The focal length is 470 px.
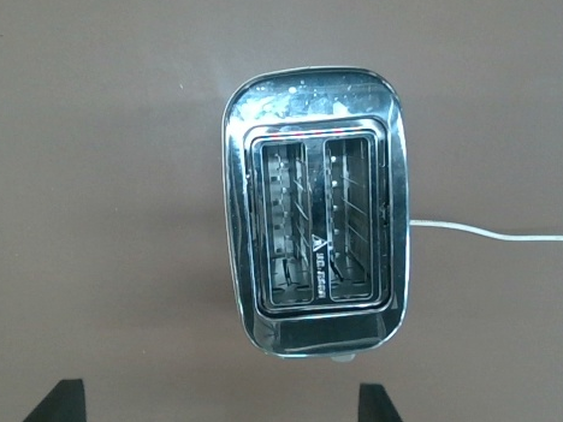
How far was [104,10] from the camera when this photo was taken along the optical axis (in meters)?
0.530

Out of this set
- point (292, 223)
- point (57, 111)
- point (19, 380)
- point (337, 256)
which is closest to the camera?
point (292, 223)

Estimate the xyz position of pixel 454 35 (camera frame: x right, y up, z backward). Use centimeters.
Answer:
(20.1, 20.5, -55.9)

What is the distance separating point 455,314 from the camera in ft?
2.009

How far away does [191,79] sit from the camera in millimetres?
548

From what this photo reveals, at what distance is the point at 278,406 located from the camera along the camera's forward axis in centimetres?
61.9

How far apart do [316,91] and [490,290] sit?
38.8 centimetres

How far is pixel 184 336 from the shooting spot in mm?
596

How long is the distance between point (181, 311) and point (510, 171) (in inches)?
17.65

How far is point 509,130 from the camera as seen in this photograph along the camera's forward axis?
57.9 cm

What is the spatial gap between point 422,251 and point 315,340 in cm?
24.6

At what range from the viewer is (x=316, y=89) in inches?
14.88

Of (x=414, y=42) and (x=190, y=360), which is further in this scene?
(x=190, y=360)

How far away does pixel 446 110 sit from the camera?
0.571m

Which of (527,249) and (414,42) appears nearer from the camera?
(414,42)

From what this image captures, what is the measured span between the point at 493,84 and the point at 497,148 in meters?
0.076

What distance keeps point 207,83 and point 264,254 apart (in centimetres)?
25.0

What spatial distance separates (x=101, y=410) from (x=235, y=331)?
21.5 cm

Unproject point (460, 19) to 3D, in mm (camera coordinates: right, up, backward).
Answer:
(207, 222, -556)

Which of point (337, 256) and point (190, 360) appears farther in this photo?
point (190, 360)

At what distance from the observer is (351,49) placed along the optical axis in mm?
554

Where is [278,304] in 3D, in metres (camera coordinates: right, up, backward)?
(-0.003, -0.083, -0.409)

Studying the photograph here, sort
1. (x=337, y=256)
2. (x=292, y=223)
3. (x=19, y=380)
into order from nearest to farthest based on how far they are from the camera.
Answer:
(x=292, y=223) → (x=337, y=256) → (x=19, y=380)
